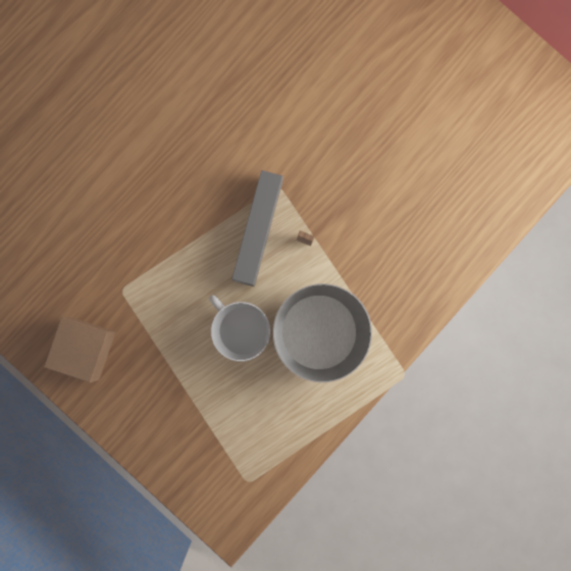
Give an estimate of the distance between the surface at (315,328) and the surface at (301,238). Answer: 14.5 centimetres
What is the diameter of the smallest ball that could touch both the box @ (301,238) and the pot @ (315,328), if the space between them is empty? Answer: 6.5 centimetres
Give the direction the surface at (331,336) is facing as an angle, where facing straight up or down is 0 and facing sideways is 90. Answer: 0°
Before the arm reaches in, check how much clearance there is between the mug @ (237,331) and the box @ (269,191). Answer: 2.9 centimetres
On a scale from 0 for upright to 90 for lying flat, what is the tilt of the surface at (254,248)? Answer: 90°
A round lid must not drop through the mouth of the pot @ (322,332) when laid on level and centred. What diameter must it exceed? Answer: 13.9 centimetres
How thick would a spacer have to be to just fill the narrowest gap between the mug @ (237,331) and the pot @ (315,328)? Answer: 0.5 centimetres
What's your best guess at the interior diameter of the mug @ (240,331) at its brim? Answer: 8.3 centimetres
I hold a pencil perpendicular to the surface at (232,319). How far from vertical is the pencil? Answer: 0°
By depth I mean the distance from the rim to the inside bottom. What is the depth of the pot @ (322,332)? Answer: 8.1 centimetres
